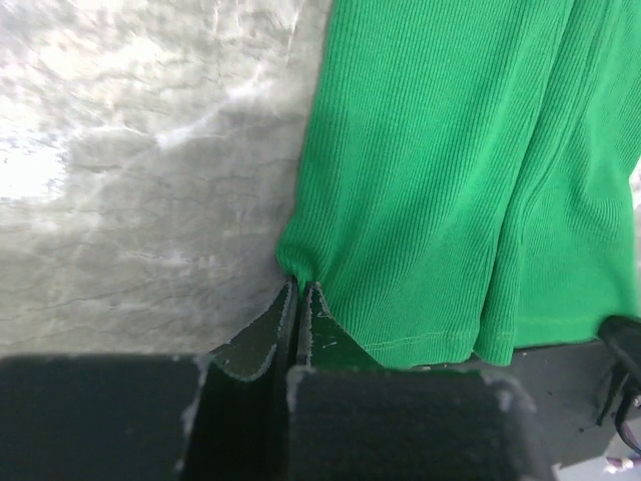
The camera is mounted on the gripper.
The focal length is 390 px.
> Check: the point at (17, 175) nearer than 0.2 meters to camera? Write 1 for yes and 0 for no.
1
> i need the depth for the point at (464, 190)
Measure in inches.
6.3 inches.
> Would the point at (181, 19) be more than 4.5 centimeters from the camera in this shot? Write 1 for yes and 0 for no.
1
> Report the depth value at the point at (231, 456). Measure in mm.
49 millimeters.
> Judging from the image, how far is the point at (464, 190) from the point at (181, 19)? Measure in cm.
11.8 centimeters.
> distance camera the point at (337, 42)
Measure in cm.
12.5 centimeters.
